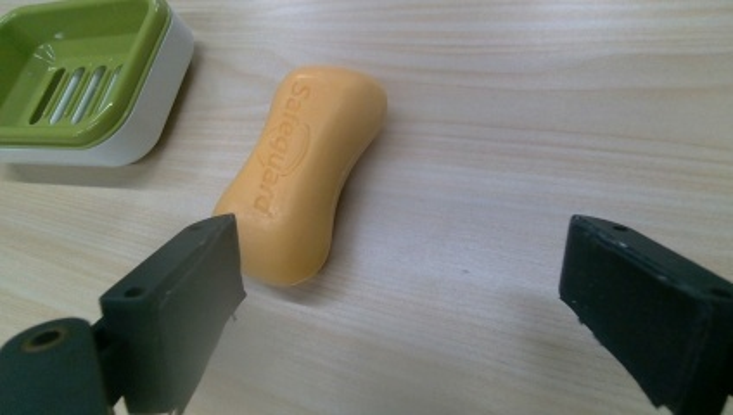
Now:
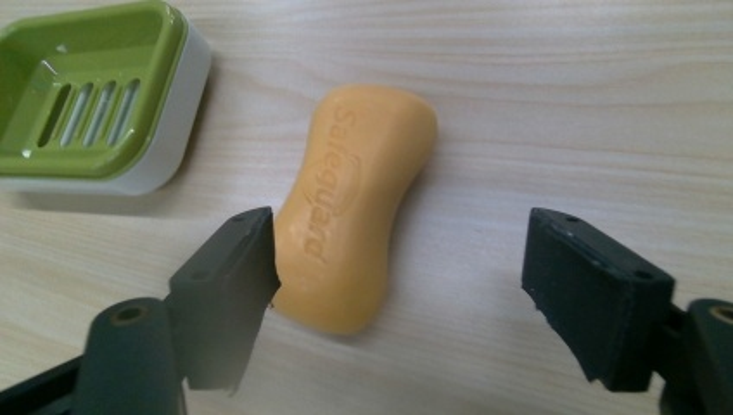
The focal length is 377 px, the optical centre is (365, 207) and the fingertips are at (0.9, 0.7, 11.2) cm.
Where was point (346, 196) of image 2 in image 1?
[295, 159]
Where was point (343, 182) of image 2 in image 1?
[293, 147]
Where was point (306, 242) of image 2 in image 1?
[256, 199]
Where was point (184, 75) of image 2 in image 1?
[165, 59]
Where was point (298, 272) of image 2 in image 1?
[245, 225]
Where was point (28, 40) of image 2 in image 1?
[27, 26]
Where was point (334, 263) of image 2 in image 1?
[279, 217]
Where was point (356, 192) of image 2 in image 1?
[304, 156]
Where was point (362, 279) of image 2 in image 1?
[304, 234]
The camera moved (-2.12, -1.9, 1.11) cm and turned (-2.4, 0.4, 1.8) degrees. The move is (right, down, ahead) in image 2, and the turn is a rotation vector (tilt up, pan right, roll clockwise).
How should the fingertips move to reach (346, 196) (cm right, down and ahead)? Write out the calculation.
Same point in image 1: (295, 159)
Lens distortion: small
Corrected for the turn = (295, 159) rotated by (2.4, -0.4, -1.8) degrees = (290, 145)
Shift in x = 290 - 346 = -56 px
Pixels from centre = 290 - 365 = -75 px
Depth = (focal length * move right - pixels from centre * move ahead) / shift = (377 * (-2.12) - (-75) * 1.11) / (-56) = (-799.24 - (-83.25)) / (-56) = -715.99 / (-56) = 12.8 cm
Right of the camera = (x - centre x) * depth / focal length = (346 - 365) * 12.8 / 377 = -0.6 cm
Down from the camera = (y - centre y) * depth / focal length = (196 - 207) * 12.8 / 377 = -0.4 cm
Offset = (right, down, depth) - fingertips = (-0.6, -0.4, 12.8) - (0.9, 0.7, 11.2) = (-1.5, -1.1, 1.6) cm
Would the fingertips close on that exact spot? no
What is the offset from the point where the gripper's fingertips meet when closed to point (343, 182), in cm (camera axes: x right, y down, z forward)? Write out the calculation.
Same point in image 1: (293, 147)
Lens distortion: small
Corrected for the turn = (293, 147) rotated by (2.4, -0.4, -1.8) degrees = (288, 133)
Shift in x = 288 - 343 = -55 px
Pixels from centre = 288 - 365 = -77 px
Depth = (focal length * move right - pixels from centre * move ahead) / shift = (377 * (-2.12) - (-77) * 1.11) / (-55) = (-799.24 - (-85.47)) / (-55) = -713.77 / (-55) = 13.0 cm
Right of the camera = (x - centre x) * depth / focal length = (343 - 365) * 13.0 / 377 = -0.8 cm
Down from the camera = (y - centre y) * depth / focal length = (182 - 207) * 13.0 / 377 = -0.9 cm
Offset = (right, down, depth) - fingertips = (-0.8, -0.9, 13.0) - (0.9, 0.7, 11.2) = (-1.7, -1.6, 1.8) cm
Would the fingertips close on that exact spot? no
